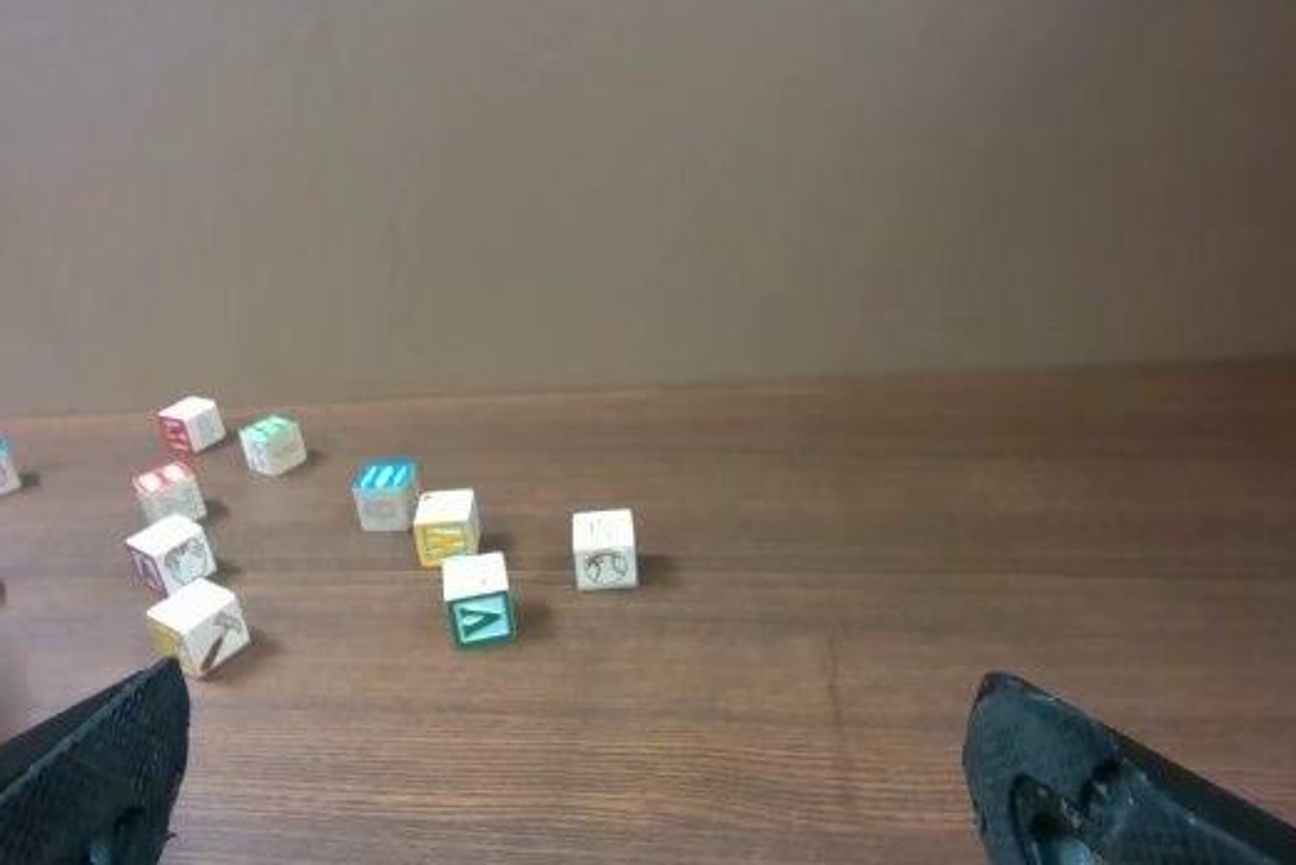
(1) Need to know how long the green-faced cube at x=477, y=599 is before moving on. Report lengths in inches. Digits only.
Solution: 1.6
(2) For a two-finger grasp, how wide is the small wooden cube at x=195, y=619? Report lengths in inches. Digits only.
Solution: 1.6
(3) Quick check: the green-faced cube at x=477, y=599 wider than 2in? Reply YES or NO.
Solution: NO
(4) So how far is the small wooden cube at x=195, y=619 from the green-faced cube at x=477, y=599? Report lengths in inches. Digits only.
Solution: 5.1
